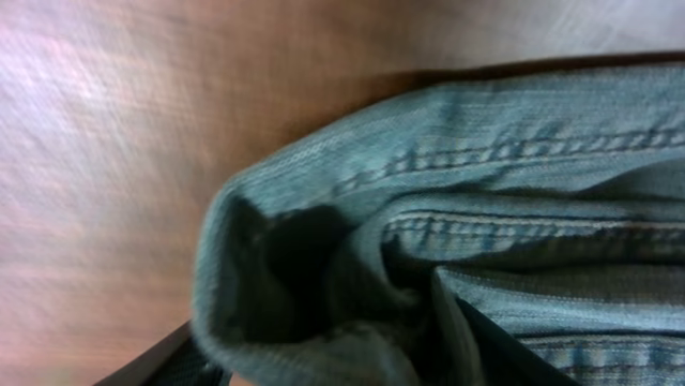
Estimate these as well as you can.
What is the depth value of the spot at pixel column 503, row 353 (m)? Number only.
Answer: 0.065
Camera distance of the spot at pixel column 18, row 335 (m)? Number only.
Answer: 0.110
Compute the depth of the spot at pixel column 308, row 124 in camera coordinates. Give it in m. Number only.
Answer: 0.068
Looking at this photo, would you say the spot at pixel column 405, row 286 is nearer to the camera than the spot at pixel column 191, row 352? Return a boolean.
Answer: false
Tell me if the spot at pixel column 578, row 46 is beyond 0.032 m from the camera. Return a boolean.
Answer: true
